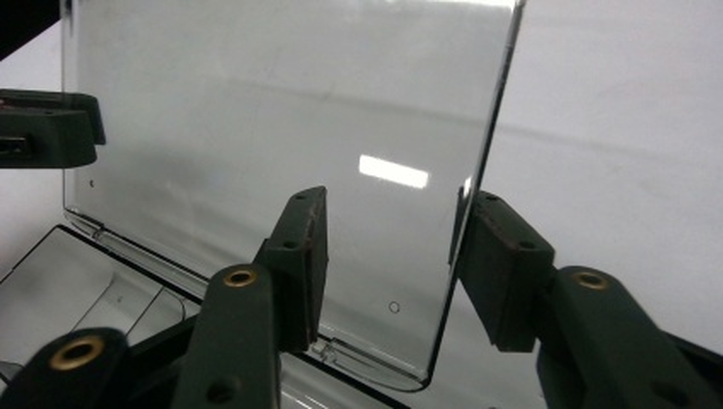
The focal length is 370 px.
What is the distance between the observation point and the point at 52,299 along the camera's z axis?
0.673ft

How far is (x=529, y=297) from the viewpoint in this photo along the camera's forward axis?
7.3cm

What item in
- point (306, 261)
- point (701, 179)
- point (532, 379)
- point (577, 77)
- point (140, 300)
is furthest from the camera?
point (577, 77)

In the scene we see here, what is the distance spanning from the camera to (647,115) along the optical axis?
0.609ft

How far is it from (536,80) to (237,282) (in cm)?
21.4

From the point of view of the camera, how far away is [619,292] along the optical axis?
66 millimetres

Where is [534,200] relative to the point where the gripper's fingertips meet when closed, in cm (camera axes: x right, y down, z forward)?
(7.2, -0.8, 6.0)

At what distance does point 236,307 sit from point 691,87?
0.242 metres

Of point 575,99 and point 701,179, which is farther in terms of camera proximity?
point 575,99

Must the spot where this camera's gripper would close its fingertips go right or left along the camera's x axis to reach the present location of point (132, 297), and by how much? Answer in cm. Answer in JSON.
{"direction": "left", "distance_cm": 12.8}

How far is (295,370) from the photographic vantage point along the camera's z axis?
151 millimetres

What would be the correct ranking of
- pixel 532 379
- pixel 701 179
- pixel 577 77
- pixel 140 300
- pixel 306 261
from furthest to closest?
1. pixel 577 77
2. pixel 140 300
3. pixel 701 179
4. pixel 532 379
5. pixel 306 261

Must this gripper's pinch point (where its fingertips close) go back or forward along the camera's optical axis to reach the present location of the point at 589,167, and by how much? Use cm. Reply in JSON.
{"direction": "forward", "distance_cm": 6.3}

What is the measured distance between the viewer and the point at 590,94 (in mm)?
202

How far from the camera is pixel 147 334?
0.578ft

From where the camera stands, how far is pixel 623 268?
14.6 centimetres

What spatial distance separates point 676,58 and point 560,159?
97 mm

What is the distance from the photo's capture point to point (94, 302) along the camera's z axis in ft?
0.642

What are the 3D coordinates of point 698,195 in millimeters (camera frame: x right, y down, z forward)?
(143, -4, 156)

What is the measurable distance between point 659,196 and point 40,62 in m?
0.572

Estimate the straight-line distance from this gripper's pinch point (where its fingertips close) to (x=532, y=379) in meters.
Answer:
0.079

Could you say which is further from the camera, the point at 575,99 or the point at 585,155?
the point at 575,99

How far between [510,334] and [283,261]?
4.8 centimetres

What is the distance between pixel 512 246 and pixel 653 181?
13.7 cm

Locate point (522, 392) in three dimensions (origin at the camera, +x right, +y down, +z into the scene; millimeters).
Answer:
(57, 66, 129)

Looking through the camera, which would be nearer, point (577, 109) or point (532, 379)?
point (532, 379)

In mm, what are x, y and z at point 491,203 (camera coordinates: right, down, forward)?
(33, 0, 93)
